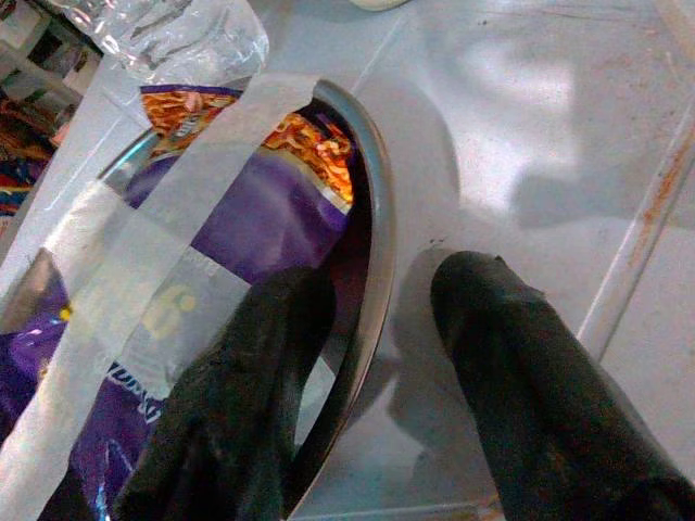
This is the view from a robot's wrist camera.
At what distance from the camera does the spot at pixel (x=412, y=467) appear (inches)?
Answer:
3
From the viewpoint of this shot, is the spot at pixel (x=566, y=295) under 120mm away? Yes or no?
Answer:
yes
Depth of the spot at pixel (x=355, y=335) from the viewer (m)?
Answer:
0.09
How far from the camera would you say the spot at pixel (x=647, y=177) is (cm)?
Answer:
9
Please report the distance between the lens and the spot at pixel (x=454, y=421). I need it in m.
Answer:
0.08
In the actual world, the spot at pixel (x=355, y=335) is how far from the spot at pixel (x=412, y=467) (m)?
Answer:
0.03
